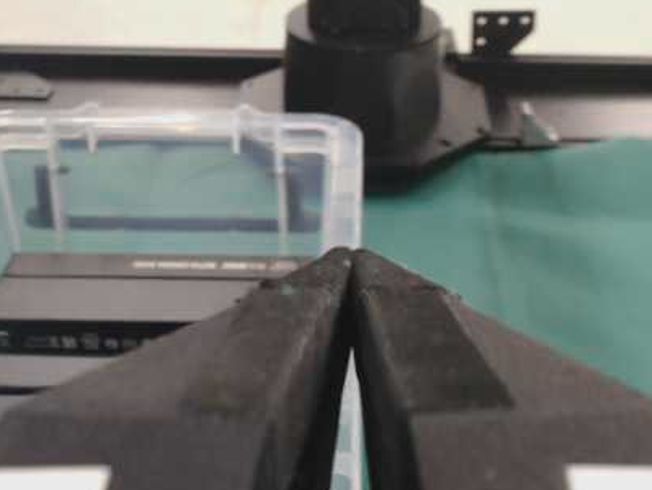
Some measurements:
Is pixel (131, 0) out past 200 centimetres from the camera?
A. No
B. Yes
B
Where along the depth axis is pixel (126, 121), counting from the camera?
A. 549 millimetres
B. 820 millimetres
A
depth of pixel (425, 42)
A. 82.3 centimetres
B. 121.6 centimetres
A
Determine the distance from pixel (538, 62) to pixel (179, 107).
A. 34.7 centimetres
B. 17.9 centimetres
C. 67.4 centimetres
A
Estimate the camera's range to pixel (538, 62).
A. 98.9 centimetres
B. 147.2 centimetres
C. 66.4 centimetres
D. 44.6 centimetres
A
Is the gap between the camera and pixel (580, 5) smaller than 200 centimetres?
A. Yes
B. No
B
